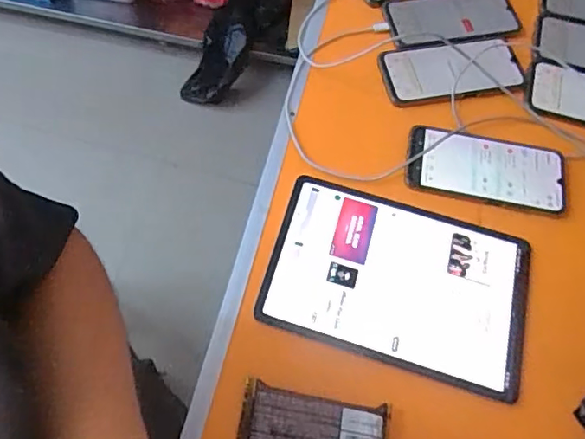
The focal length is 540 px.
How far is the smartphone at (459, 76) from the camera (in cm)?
65.5
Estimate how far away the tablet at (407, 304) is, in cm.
53.6
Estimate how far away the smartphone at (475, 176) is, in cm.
59.3
